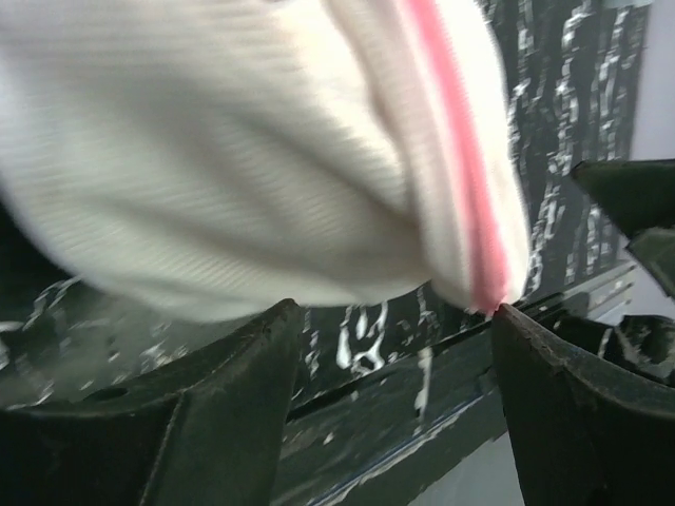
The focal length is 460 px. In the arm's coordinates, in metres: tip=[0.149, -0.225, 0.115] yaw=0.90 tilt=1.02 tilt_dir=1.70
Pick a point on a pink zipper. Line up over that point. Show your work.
Pink zipper: pixel (489, 266)
Going straight down, the gripper lands at: (233, 263)
Gap right in the picture ≈ 0.009 m
Gap up in the picture ≈ 0.019 m
Picture right, in the arm's axes = (cos(yaw), sin(yaw)) = (cos(0.90), sin(0.90)) = (0.622, 0.783)
Picture up, in the arm's axes = (-sin(yaw), cos(yaw)) = (-0.783, 0.622)
Move = gap right × picture right + gap up × picture up = 0.009 × (0.622, 0.783) + 0.019 × (-0.783, 0.622) = (-0.009, 0.019) m
New position = tip + move = (0.149, -0.225) + (-0.009, 0.019) = (0.140, -0.206) m
Distance to move = √((-0.009)² + 0.019²) = 0.021 m
Lined up before the move (within 0.02 m)? 0.021 ≥ 0.02, so no
